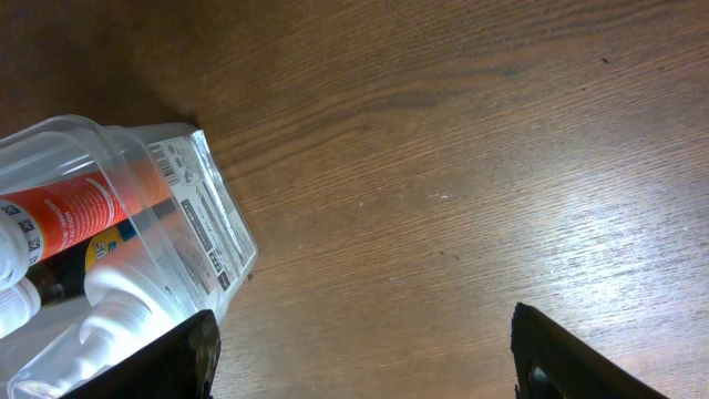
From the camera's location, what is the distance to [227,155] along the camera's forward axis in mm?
248

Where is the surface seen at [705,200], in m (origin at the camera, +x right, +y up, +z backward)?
(0.221, -0.001, -0.223)

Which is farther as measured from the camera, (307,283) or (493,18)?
(307,283)

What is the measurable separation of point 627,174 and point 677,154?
28 millimetres

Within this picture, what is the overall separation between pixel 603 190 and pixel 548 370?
20.4cm

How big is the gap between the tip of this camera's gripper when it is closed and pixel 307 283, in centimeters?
18.3

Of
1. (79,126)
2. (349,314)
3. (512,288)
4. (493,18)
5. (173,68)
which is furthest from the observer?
(349,314)

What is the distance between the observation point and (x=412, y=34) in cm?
21.2

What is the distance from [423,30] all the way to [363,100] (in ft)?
0.175

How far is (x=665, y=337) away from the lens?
0.836 ft

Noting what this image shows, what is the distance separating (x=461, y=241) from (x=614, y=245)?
3.95 inches

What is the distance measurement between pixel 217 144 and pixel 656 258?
12.03 inches

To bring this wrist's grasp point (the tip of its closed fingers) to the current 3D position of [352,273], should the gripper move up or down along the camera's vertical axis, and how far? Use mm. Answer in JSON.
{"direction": "down", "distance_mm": 20}

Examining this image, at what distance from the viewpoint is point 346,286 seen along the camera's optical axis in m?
0.269

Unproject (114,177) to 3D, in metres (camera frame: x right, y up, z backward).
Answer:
(-0.102, 0.009, -0.154)

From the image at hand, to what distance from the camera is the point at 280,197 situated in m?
0.253

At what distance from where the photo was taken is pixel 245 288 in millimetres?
280

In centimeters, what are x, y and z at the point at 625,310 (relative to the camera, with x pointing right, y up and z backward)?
(19.4, -8.0, -25.2)

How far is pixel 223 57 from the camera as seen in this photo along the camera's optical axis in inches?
8.97

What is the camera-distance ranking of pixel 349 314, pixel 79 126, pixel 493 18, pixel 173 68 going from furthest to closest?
1. pixel 349 314
2. pixel 173 68
3. pixel 493 18
4. pixel 79 126

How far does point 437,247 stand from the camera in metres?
0.252

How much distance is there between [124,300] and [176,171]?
0.238 feet

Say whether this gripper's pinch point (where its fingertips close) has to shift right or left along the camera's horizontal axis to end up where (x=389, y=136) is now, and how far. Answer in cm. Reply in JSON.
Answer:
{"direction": "right", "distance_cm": 2.5}

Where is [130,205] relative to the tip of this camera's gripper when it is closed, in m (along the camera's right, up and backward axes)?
(-0.098, 0.032, -0.064)

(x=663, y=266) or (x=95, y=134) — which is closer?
(x=95, y=134)

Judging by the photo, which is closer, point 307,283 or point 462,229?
point 462,229

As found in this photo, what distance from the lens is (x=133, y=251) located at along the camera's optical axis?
0.172 metres
